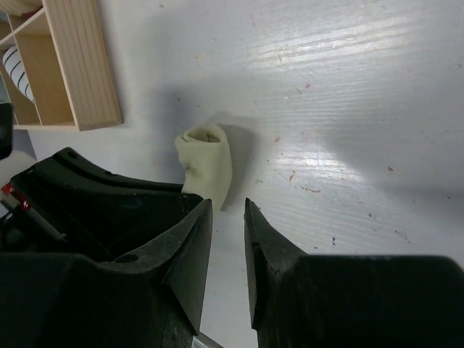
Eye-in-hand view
The sock is positioned to the gripper's left.
Measured along the approach axis, the fingertips are short of the sock by 5.6 cm.
